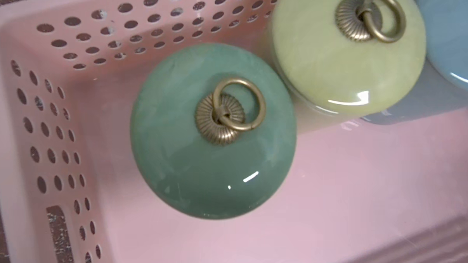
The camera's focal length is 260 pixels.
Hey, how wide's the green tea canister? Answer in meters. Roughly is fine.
roughly 0.08 m
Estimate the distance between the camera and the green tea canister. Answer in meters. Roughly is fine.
Roughly 0.11 m from the viewpoint.
